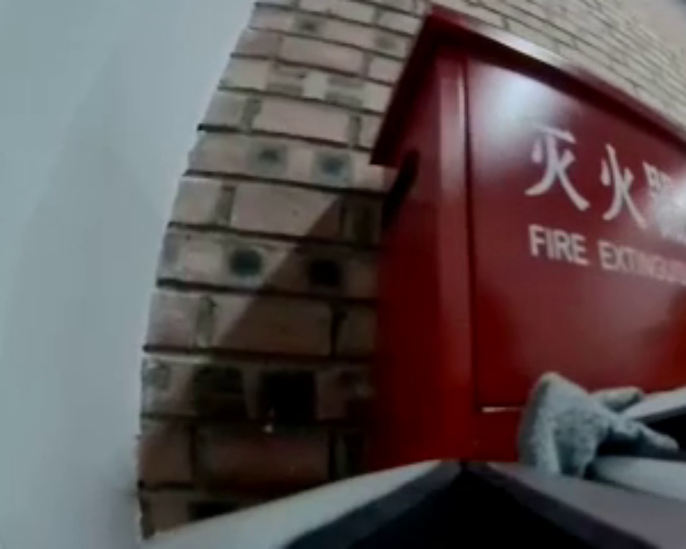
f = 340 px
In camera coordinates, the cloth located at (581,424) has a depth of 3 inches.
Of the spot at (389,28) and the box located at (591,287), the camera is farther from the spot at (389,28).
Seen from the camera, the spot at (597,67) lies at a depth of 22 inches.
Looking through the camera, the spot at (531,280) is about 6 inches away.
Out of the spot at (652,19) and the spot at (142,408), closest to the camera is the spot at (142,408).
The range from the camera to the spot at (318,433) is 12 inches.
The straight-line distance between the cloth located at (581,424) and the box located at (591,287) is 4 inches.
